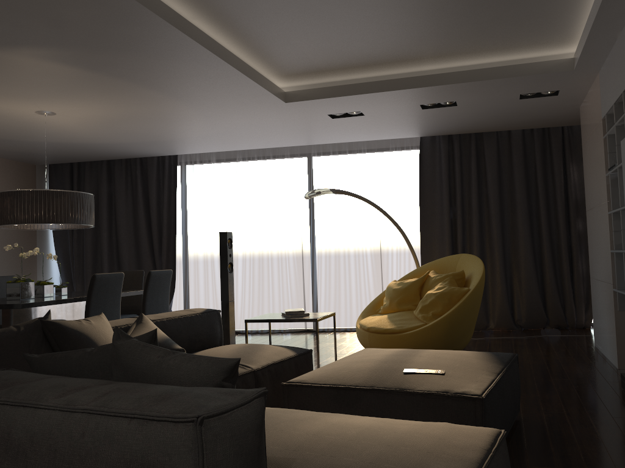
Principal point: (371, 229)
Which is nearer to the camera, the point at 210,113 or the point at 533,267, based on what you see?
the point at 210,113

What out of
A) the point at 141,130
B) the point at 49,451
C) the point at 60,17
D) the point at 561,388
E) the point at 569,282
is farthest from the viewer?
the point at 569,282

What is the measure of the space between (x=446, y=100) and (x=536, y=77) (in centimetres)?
92

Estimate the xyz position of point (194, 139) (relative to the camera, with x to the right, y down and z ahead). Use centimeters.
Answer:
(-212, -107, 642)

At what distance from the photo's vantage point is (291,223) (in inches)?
296

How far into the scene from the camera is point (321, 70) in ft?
15.7

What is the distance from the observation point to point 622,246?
4306 mm

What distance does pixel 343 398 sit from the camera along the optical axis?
2.62 metres

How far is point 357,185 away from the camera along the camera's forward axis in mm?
7412

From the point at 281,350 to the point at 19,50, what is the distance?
8.81 feet

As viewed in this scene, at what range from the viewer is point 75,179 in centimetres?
775

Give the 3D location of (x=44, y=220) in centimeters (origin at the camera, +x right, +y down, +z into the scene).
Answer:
(-286, -7, 470)

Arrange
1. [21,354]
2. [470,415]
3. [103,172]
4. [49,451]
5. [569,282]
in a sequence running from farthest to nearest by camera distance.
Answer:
[103,172] > [569,282] > [21,354] > [470,415] > [49,451]

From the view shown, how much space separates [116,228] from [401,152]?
4180mm

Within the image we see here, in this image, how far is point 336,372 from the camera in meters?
2.84

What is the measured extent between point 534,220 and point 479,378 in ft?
14.8

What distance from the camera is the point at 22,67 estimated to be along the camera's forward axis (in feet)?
12.9

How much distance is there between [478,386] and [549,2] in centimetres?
264

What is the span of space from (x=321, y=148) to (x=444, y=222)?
2055mm

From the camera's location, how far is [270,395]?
3.20m

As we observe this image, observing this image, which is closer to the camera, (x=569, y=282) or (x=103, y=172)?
(x=569, y=282)

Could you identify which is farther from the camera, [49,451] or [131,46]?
[131,46]

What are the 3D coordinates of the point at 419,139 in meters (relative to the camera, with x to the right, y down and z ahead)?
(0.66, -1.22, 7.33)
